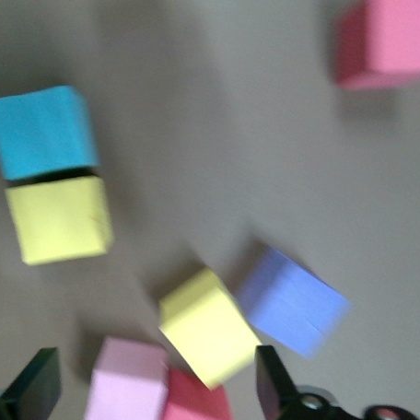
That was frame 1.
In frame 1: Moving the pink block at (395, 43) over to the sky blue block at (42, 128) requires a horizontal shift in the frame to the left.
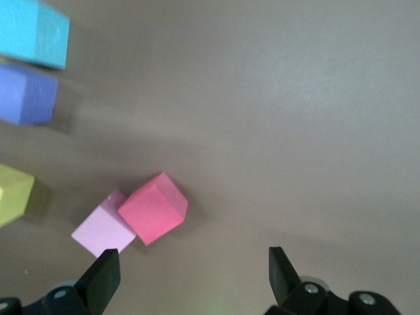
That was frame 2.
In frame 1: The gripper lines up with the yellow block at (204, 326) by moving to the right.
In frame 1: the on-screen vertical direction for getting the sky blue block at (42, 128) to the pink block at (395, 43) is up
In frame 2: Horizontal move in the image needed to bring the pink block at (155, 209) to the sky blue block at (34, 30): left.
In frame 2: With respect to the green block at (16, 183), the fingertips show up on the right side of the frame.
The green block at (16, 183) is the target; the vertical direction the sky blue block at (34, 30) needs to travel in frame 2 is down.
